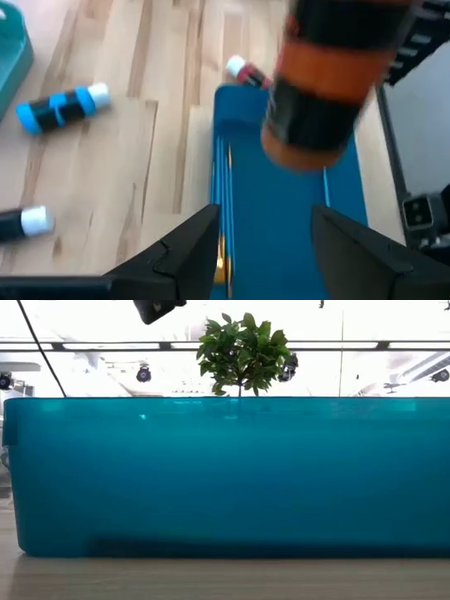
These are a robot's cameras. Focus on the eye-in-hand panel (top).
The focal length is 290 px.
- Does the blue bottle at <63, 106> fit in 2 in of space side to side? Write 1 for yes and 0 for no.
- 1
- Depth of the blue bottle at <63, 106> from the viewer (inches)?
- Looks like 13.2 in.
